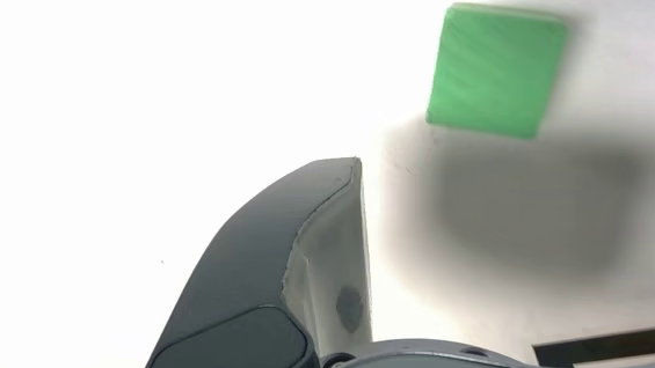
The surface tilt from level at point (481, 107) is 1 degree.
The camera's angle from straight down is 30 degrees.
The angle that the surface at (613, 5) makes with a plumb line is 90 degrees.
